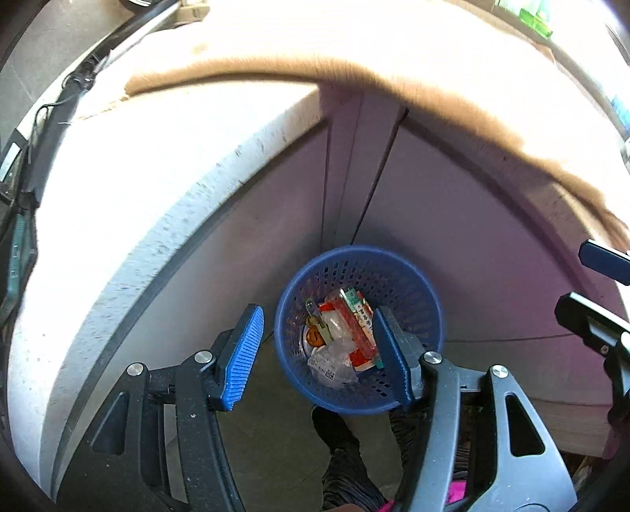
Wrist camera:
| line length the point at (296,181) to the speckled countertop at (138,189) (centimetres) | 15.2 |
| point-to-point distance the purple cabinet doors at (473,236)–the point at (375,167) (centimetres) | 14.4 |
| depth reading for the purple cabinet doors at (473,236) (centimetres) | 23.7 |
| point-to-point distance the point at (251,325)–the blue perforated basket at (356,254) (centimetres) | 28.5 |
